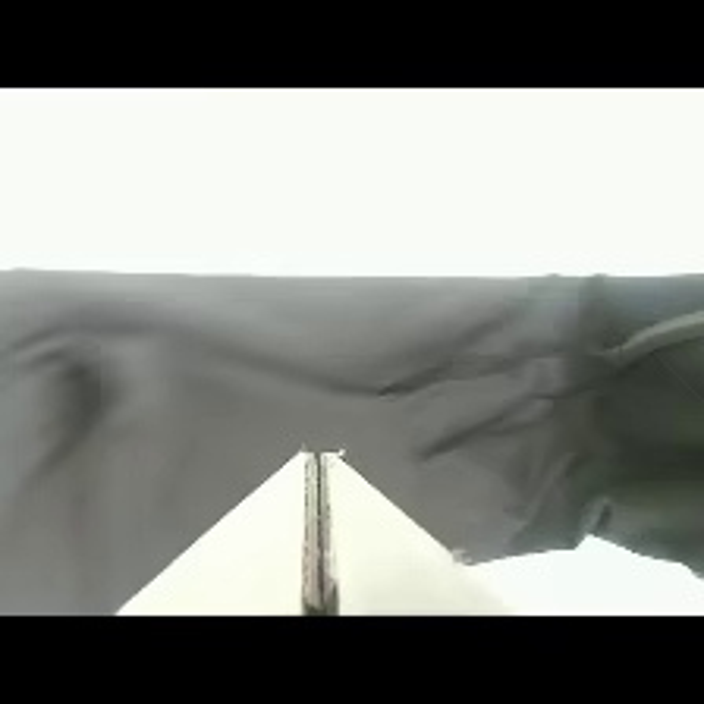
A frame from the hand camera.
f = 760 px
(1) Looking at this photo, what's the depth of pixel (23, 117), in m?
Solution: 0.32 m.
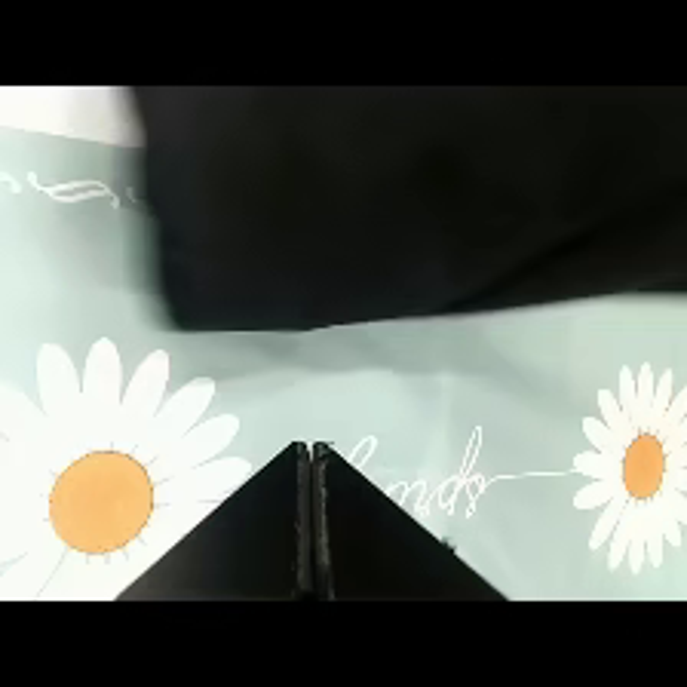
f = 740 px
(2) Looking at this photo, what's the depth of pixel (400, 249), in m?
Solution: 0.34 m.
